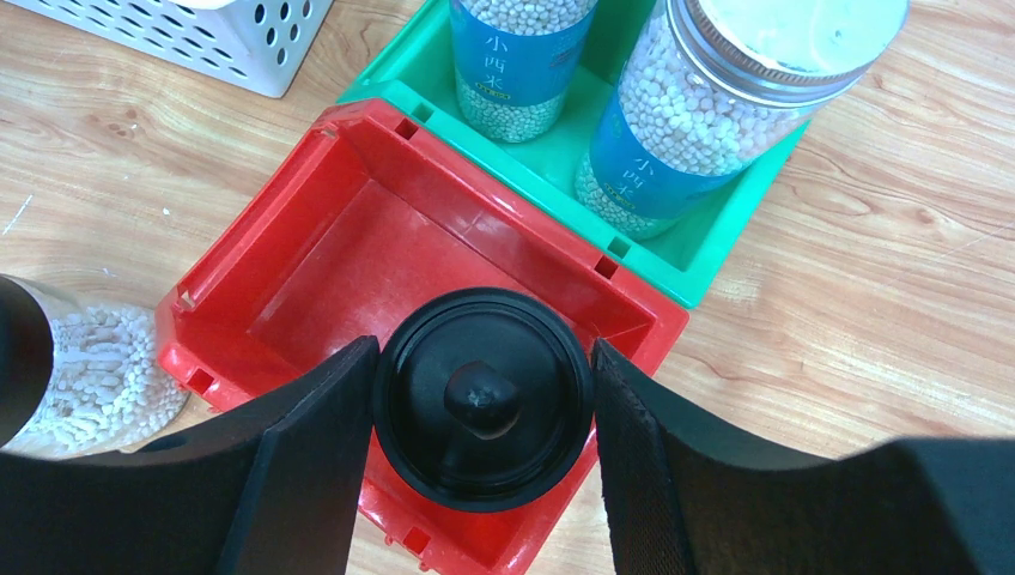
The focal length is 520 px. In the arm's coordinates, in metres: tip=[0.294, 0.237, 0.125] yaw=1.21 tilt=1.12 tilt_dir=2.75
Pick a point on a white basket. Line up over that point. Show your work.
White basket: at (241, 42)
Where the gripper would land: (482, 352)
Error right in the picture ≈ -0.105 m
Error up in the picture ≈ 0.138 m
Picture right, in the arm's axes = (cos(yaw), sin(yaw)) = (cos(1.21), sin(1.21)) = (0.353, 0.936)
Picture up, in the arm's axes = (-sin(yaw), cos(yaw)) = (-0.936, 0.353)
Move = error right × picture right + error up × picture up = -0.105 × (0.353, 0.936) + 0.138 × (-0.936, 0.353) = (-0.166, -0.050) m
Target = tip + move = (0.294, 0.237) + (-0.166, -0.050) = (0.128, 0.187) m
Distance to move = √((-0.166)² + (-0.050)²) = 0.173 m
Already lined up (within 0.02 m)? 0.173 ≥ 0.02, so no
